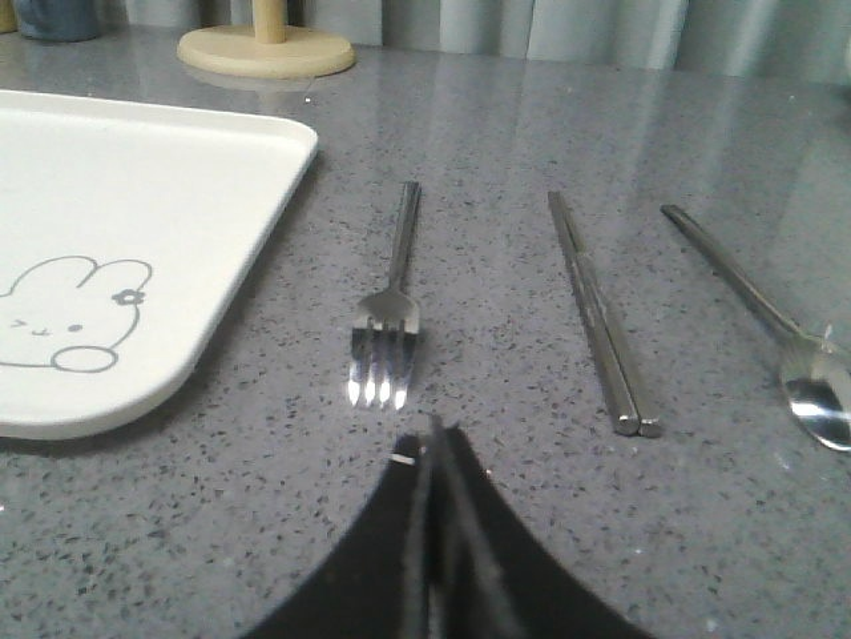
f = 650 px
Question: Euclidean distance, fingertips → the long-handled spoon @ (814, 386)? I need it in cm. No need to be exact.
Answer: The fingertips are 18 cm from the long-handled spoon @ (814, 386).

Question: Camera-to-silver fork @ (388, 306) range? I need it in cm. No need to be exact.
Answer: Depth: 23 cm.

Question: If you want to line up with the silver fork @ (388, 306), is it a left or a right move?
Answer: Hmm, left.

